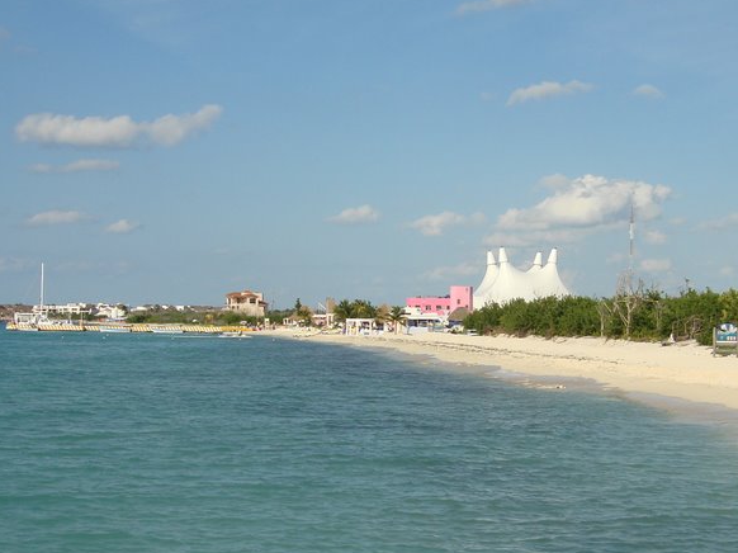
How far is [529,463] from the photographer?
17.8 metres

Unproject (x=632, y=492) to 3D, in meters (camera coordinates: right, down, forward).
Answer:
(4.05, 3.33, 14.04)

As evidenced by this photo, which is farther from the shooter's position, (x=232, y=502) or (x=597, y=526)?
(x=232, y=502)

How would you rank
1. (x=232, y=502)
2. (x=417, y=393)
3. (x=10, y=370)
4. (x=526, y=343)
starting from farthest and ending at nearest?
(x=526, y=343)
(x=10, y=370)
(x=417, y=393)
(x=232, y=502)

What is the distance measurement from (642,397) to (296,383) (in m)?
17.9

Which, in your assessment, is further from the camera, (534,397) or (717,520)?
(534,397)

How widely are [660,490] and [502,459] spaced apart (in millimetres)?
4615

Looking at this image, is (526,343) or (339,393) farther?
(526,343)

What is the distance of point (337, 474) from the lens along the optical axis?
55.0 ft

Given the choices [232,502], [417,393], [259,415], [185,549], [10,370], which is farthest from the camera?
[10,370]

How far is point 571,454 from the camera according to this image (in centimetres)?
1872

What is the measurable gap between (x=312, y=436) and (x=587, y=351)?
143 feet

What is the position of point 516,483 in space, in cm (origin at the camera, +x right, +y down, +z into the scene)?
(247, 348, 1550)

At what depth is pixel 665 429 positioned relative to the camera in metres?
22.7

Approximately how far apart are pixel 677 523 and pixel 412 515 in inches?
140

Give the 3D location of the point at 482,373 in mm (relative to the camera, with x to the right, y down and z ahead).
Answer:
(6250, 5358, 51458)

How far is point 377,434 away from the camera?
924 inches

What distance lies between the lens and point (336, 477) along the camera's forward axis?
16463 millimetres

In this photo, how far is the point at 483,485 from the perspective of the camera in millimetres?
15390

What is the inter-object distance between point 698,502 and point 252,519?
6.30 meters

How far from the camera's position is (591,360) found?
178ft

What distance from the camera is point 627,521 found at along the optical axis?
39.0 feet

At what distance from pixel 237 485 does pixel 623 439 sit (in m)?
9.42
